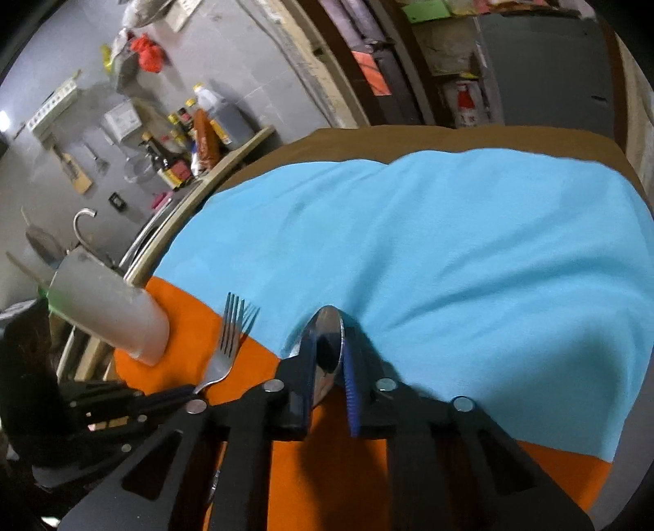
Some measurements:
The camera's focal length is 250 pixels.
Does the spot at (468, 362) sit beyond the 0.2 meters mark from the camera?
No.
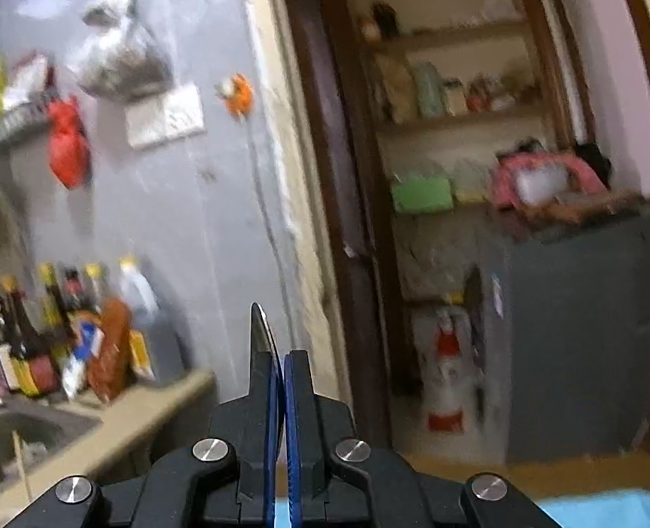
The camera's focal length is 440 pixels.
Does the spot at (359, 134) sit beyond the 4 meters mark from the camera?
No.
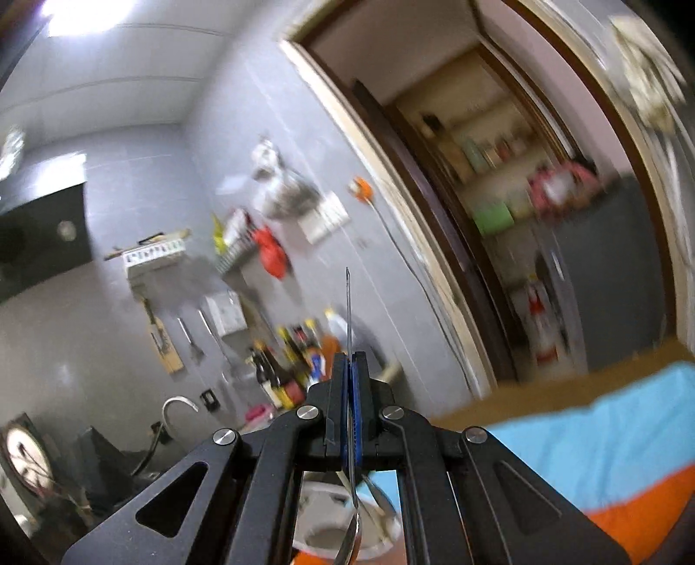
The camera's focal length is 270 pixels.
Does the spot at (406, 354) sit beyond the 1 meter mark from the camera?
No.
